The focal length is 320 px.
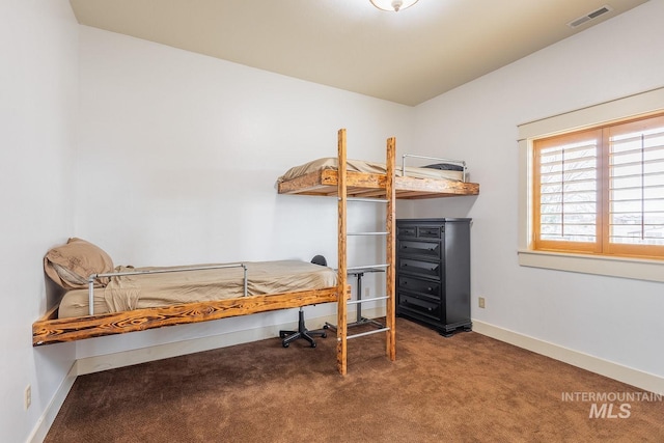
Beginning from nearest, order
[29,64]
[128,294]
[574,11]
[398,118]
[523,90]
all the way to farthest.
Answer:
[29,64] → [128,294] → [574,11] → [523,90] → [398,118]

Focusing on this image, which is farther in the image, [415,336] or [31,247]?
[415,336]

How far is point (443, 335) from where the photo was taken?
11.7 feet

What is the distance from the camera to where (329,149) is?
12.9ft

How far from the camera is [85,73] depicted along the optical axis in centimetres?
275

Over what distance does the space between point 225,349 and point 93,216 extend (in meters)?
1.74

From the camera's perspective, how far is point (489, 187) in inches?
143

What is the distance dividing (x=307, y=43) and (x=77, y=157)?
89.5 inches

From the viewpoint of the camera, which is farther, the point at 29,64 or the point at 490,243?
the point at 490,243

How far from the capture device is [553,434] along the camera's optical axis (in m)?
1.91

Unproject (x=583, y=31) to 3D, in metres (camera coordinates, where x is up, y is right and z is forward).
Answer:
(1.68, 2.23, 2.79)

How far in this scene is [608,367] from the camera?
8.63 ft

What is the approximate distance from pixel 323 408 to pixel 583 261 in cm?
255

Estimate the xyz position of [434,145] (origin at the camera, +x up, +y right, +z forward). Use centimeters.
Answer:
(105, 141, 436)

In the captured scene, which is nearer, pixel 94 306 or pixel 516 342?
pixel 94 306

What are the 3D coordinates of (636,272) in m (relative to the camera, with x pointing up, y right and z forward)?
(-0.40, 2.39, 2.48)

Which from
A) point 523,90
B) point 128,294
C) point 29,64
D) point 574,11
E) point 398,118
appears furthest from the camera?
point 398,118

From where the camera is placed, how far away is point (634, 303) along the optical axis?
8.24 ft

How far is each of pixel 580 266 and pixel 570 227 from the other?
391 millimetres

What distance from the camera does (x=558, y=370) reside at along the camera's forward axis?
274cm

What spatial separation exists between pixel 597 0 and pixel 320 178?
8.14 ft

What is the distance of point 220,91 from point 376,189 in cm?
193

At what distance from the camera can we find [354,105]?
4.16 meters
